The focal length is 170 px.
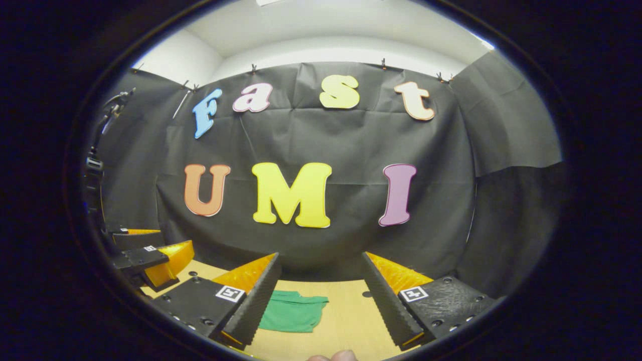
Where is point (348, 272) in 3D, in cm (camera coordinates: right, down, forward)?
(13.2, 49.4, 68.8)

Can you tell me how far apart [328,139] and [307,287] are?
0.80 m

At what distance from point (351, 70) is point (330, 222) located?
978 millimetres

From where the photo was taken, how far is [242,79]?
742mm

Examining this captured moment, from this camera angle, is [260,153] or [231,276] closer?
[231,276]

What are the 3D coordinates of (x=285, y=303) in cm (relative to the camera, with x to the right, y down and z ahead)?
(-15.0, 54.5, 47.3)

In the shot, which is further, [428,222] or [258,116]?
[258,116]

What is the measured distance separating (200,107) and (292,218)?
40.73 inches

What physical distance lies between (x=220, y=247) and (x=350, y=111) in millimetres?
1032

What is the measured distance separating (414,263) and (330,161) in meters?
0.72

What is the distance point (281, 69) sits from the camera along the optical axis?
73.3 cm

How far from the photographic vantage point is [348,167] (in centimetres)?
67.4

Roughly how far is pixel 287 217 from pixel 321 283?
42.9cm

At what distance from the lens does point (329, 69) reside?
0.73 meters

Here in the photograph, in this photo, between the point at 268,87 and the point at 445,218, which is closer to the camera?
the point at 445,218

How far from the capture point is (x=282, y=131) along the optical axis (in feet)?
2.31

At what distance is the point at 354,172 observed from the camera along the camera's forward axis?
0.67 m

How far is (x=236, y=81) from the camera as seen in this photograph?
74.3 centimetres

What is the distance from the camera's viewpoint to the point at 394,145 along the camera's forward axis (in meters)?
0.68

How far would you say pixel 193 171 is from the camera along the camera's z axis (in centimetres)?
67.7

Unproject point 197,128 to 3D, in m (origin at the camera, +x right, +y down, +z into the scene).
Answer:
(-0.766, -0.399, 0.706)

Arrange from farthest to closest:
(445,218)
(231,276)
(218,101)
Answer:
1. (218,101)
2. (445,218)
3. (231,276)

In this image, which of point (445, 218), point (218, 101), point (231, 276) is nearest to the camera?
point (231, 276)
